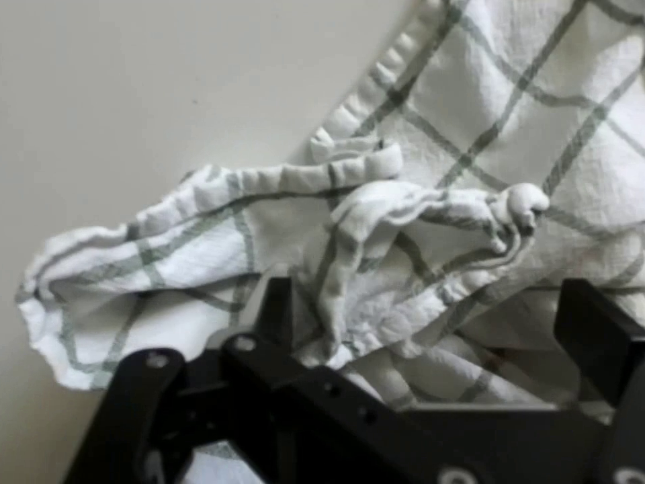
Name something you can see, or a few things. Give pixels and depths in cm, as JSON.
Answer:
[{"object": "towel", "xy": [492, 140], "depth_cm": 18.5}]

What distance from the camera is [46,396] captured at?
238mm

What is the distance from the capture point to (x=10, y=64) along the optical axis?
0.622ft

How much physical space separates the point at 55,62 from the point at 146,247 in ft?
0.260

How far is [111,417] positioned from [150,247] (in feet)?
0.324

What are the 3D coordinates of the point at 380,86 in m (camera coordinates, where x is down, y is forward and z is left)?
(-0.058, 0.183, -0.022)

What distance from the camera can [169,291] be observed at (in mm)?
194

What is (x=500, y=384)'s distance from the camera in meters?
0.190

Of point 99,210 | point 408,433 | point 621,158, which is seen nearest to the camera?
point 408,433

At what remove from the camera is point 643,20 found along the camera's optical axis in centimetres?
16.7

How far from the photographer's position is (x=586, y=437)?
0.284 ft

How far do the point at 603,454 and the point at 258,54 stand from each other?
16.3cm

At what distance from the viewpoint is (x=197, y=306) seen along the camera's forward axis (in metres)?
0.195

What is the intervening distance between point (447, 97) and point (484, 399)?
11.6 cm

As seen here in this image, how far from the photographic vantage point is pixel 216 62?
185 millimetres

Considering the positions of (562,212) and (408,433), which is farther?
(562,212)

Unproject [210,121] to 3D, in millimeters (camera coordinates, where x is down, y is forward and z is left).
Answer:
(-47, 192, 43)

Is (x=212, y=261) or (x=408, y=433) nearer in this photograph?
(x=408, y=433)
